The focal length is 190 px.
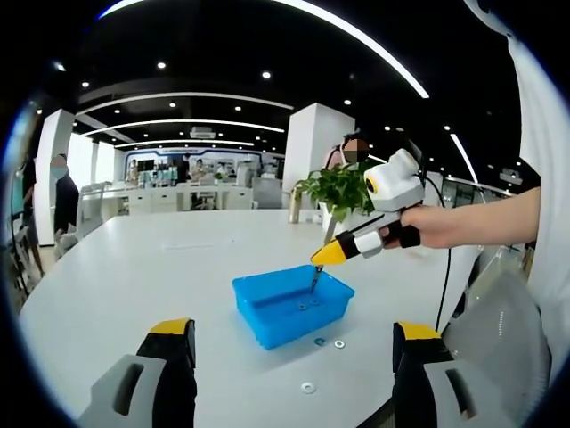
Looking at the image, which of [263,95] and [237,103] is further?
[237,103]

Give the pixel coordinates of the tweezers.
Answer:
[314, 280]

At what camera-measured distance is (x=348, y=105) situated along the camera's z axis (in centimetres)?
274.3

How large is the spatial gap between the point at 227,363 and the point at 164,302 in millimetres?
176

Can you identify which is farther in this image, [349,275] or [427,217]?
[349,275]

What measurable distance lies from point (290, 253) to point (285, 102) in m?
3.476

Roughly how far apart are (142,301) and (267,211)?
0.939 m

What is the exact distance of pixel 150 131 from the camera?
3.499 m

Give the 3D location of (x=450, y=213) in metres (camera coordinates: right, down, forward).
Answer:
(0.201, -0.023, 0.183)

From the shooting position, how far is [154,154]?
3939mm

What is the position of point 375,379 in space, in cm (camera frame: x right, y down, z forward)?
(10.4, 19.2, 17.2)

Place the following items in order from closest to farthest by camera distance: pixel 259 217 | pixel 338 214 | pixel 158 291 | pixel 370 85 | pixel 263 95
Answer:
pixel 158 291, pixel 338 214, pixel 259 217, pixel 370 85, pixel 263 95

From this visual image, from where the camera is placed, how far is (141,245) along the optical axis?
459mm

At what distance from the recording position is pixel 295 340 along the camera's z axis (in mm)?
244

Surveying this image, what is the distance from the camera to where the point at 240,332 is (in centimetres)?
24.6

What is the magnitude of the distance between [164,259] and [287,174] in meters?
3.270

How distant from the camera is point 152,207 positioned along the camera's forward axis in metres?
1.934

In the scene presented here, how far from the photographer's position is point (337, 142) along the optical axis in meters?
2.976
